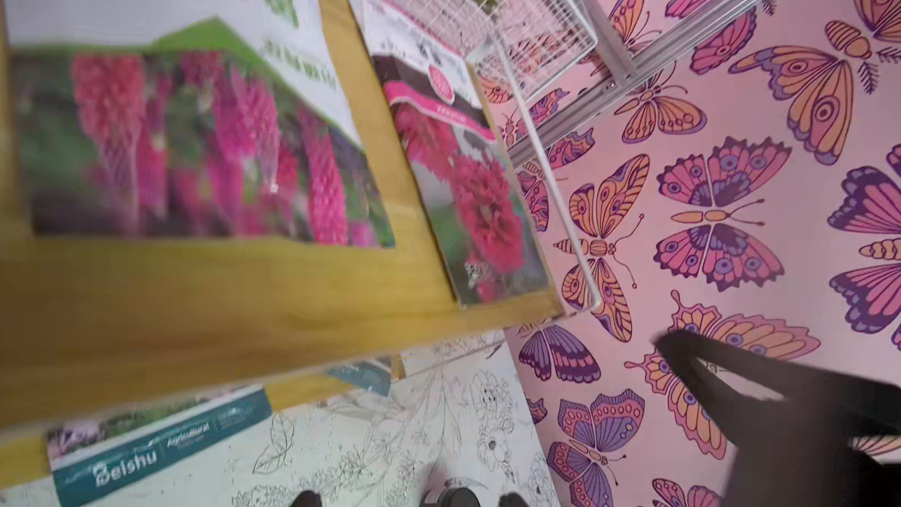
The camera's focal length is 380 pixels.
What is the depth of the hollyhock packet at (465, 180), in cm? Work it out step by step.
True span ≈ 17.5 cm
Opposite edges: (405, 14), (508, 297)
Span in pixels = sqrt((508 - 405)^2 + (297 - 14)^2) = 301 px
Depth = focal length * true span / span in pixels = 380 * 17.5 / 301 = 22.1 cm
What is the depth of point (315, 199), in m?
0.130
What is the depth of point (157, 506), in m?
0.338
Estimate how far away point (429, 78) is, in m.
0.224
